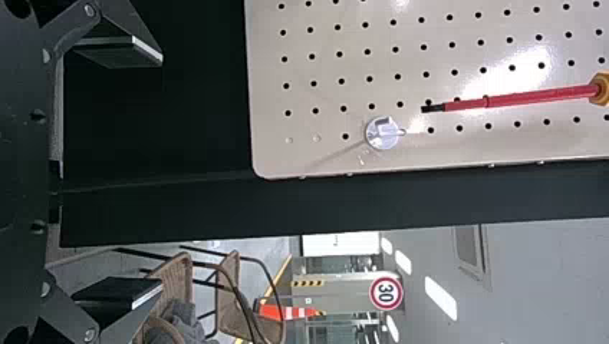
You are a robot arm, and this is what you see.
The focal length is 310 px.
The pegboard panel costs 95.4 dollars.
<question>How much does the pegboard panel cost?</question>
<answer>95.4 dollars</answer>
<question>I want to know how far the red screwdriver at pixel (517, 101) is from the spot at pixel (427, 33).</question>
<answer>Roughly 13.5 cm</answer>
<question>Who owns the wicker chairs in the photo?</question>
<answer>Can't tell from the photo</answer>
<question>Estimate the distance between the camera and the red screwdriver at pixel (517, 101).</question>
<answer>Roughly 23.3 cm</answer>
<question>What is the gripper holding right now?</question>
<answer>Nothing</answer>
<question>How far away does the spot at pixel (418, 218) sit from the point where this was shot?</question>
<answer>Roughly 36.1 cm</answer>
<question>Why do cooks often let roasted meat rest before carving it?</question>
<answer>Resting helps the meat hold on to its juices when it is cut.</answer>
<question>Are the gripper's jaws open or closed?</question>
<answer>Open</answer>
